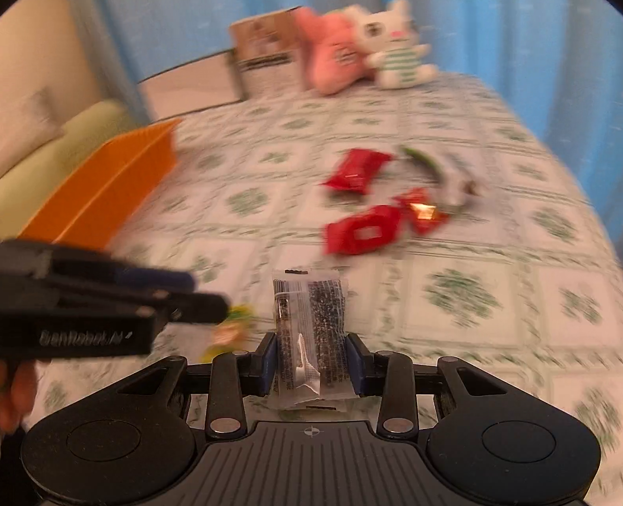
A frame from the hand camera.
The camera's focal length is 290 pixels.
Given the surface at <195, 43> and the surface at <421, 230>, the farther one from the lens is the surface at <195, 43>.
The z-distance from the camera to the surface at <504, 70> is 52.1 cm.
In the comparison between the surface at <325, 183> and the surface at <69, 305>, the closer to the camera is the surface at <69, 305>.
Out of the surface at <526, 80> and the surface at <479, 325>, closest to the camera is the surface at <479, 325>.
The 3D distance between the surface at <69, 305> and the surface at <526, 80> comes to 89.3 cm.
